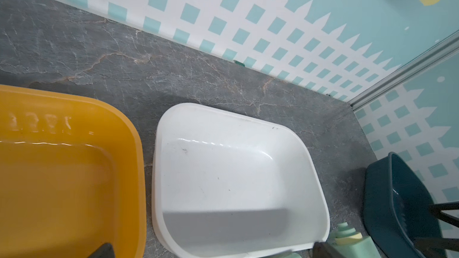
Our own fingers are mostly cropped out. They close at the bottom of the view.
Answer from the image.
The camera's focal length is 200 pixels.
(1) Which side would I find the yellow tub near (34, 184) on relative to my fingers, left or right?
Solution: Left
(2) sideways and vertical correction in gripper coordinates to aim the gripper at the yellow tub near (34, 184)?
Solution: Left by 0.167 m, down by 0.030 m
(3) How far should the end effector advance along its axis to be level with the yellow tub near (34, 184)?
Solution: ~0.089 m
